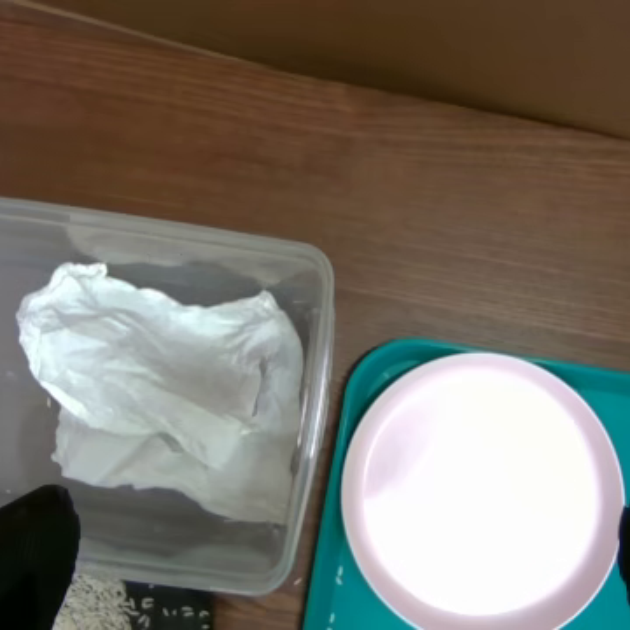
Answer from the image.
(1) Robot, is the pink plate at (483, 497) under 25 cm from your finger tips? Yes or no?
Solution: no
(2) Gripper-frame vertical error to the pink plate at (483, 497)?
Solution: down: 21.2 cm
